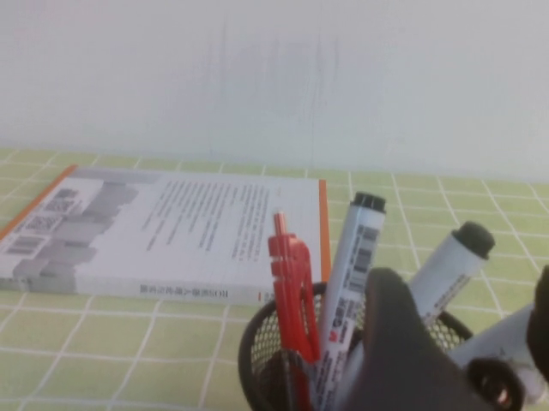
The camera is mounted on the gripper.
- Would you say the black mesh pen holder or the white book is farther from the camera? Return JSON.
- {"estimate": "white book"}
